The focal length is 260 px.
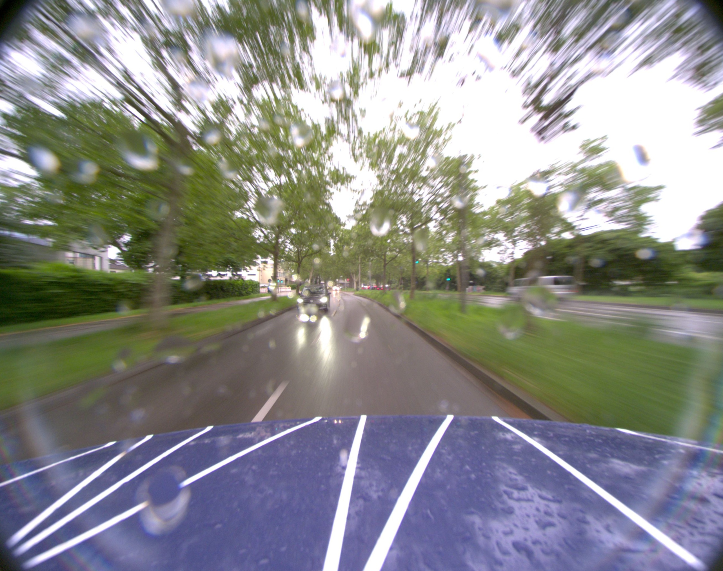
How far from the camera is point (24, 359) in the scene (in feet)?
18.8

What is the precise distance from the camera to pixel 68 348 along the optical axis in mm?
6669

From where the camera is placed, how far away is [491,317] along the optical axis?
30.9 feet

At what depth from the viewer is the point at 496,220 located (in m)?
26.7

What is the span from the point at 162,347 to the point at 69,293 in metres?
13.0

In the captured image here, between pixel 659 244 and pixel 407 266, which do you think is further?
pixel 407 266

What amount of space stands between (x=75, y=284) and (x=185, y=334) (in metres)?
11.9

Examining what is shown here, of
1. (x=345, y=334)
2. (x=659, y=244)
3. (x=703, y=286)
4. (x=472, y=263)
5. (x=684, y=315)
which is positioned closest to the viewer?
(x=345, y=334)

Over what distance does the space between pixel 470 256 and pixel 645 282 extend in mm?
20215

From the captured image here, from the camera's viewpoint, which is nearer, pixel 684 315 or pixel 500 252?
pixel 684 315

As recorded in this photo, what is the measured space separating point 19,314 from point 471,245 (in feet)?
136

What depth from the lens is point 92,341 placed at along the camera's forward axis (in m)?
7.54

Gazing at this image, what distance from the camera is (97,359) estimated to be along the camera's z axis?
580cm

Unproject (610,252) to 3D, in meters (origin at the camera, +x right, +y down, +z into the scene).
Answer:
(22.98, -3.07, 23.43)

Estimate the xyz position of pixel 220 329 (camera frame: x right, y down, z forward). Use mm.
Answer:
(-4994, 1572, 9171)

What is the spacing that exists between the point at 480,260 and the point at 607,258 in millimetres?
16640

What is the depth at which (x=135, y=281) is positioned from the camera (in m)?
18.2

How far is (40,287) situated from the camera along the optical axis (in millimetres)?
12586

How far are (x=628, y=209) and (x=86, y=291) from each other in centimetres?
3335

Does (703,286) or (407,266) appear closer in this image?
(703,286)

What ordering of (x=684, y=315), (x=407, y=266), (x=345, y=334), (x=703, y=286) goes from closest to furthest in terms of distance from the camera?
(x=345, y=334)
(x=684, y=315)
(x=703, y=286)
(x=407, y=266)

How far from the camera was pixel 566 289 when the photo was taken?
52.9 feet

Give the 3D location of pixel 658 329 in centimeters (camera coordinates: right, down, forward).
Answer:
(630, 92, 535)
